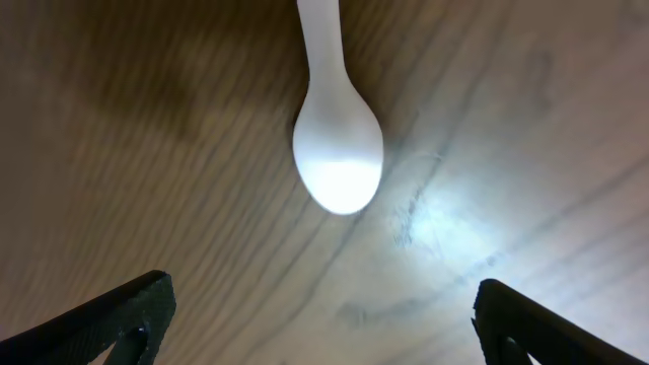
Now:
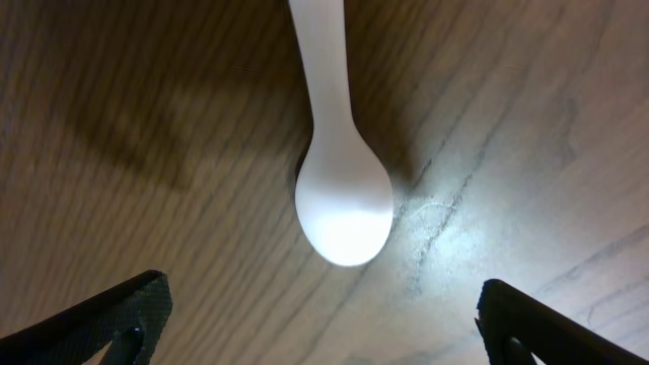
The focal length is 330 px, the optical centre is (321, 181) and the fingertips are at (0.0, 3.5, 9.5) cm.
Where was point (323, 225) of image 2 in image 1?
[320, 175]
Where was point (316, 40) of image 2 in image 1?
out of view
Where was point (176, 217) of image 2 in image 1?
[183, 167]
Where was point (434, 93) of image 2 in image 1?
[420, 45]
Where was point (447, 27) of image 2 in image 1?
out of view
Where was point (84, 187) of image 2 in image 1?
[98, 139]
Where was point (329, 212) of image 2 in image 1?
[324, 159]
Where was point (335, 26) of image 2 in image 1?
out of view
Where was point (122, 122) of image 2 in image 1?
[132, 77]
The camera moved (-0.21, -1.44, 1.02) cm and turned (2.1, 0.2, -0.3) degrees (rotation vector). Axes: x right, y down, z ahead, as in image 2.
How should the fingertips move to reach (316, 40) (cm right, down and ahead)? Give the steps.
Match in image 1: out of view, so can't triangulate
Estimated depth ≈ 9.7 cm
Right of the camera = (x − centre x) × depth / focal length = (316 − 321) × 9.7 / 330 = -0.1 cm
Down from the camera = (y − centre y) × depth / focal length = (40 − 181) × 9.7 / 330 = -4.1 cm
Offset = (right, down, depth) − fingertips = (-0.1, -4.1, 9.7) − (0.0, 3.5, 9.5) = (-0.1, -7.6, 0.2) cm
Between the fingers? no
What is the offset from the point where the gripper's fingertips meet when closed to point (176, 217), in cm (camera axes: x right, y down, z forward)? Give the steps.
Match in image 1: (183, 167)
Lens distortion: small
Corrected for the turn = (183, 167) rotated by (-2.1, -0.2, 0.3) degrees = (182, 178)
Shift in y = 178 − 217 = -39 px
Pixels from centre = 178 − 181 = -3 px
Depth = (focal length × move down − pixels from centre × move ahead) / shift = (330 × (-1.44) − (-3) × 1.02) / (-39) = (-475.2 − (-3.06)) / (-39) = -472.14 / (-39) = 12.1 cm
Right of the camera = (x − centre x) × depth / focal length = (176 − 321) × 12.1 / 330 = -5.3 cm
Down from the camera = (y − centre y) × depth / focal length = (217 − 181) × 12.1 / 330 = 1.3 cm
Offset = (right, down, depth) − fingertips = (-5.3, 1.3, 12.1) − (0.0, 3.5, 9.5) = (-5.3, -2.2, 2.6) cm
Between the fingers? no
